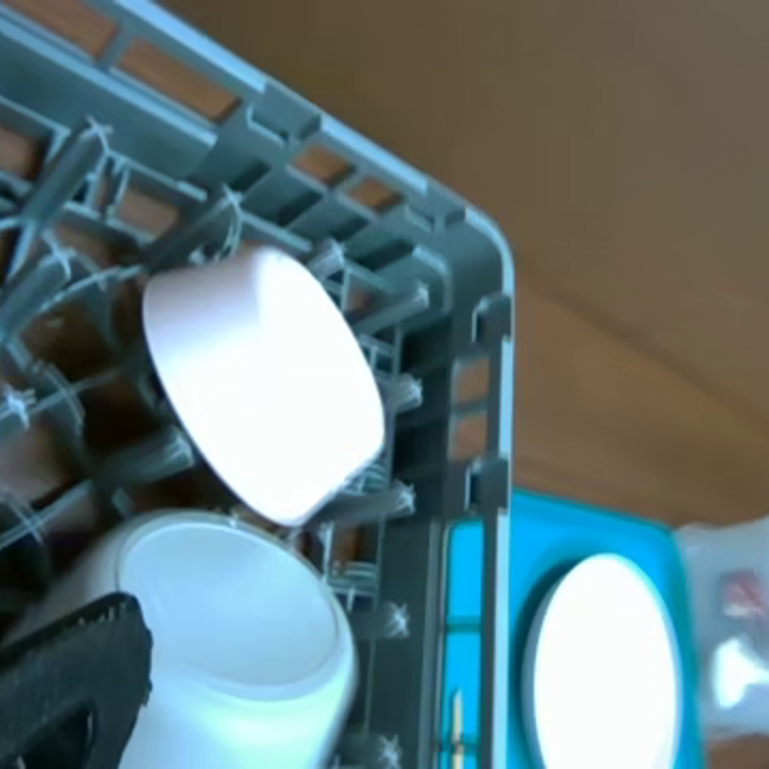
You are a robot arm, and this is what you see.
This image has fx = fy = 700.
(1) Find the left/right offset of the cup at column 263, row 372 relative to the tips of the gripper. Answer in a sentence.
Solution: The left/right displacement of the cup at column 263, row 372 relative to the tool tip is 7.9 centimeters to the left.
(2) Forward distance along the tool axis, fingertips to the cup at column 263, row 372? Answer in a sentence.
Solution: Measured along the approach axis, the fingertips are short of the cup at column 263, row 372 by 15.7 centimeters.
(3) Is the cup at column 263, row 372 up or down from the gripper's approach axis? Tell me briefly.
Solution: Move down.
